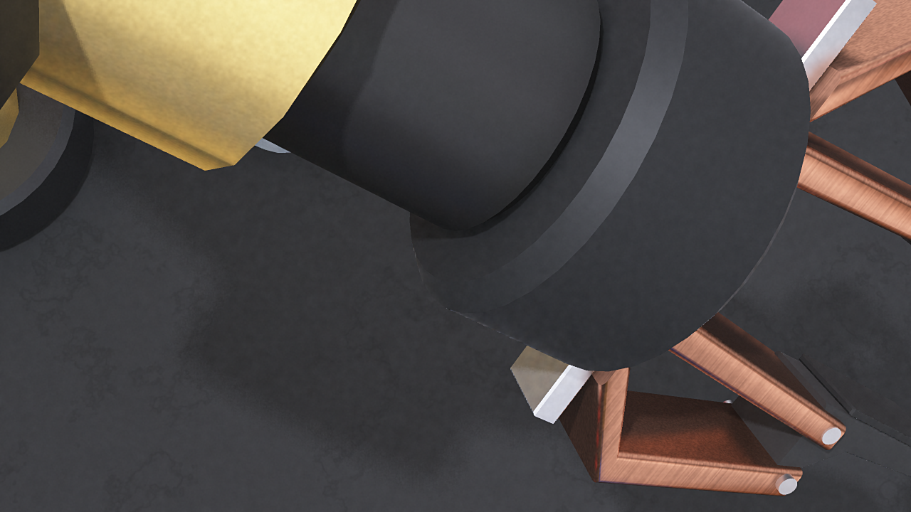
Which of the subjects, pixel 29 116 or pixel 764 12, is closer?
pixel 29 116

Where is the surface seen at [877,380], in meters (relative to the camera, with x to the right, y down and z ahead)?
(0.185, 0.055, 0.484)

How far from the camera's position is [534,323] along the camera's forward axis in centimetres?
18.8

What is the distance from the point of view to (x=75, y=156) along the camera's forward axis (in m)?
0.51

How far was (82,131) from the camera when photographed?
0.51m

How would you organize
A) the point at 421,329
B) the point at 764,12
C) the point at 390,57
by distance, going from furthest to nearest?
1. the point at 764,12
2. the point at 421,329
3. the point at 390,57

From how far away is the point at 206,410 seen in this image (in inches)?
18.94

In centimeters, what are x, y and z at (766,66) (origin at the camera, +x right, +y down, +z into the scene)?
(5.2, -3.1, 18.3)

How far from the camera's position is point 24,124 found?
1.619 feet

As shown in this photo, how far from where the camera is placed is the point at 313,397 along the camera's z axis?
483 millimetres

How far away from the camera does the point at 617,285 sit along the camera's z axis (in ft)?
0.59

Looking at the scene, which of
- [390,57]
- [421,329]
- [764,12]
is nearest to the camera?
[390,57]

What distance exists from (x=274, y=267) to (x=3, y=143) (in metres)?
0.13

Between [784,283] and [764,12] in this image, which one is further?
[764,12]

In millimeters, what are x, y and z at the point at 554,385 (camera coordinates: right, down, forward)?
(20, 26, 222)

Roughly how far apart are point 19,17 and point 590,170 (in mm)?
84

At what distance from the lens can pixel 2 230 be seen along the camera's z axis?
0.49 m

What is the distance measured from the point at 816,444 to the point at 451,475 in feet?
0.80

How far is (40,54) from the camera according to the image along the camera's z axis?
14.9 cm

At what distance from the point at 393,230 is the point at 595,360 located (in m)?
0.32

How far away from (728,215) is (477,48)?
0.05 meters

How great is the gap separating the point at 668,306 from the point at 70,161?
0.39 meters

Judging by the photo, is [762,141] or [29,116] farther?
[29,116]
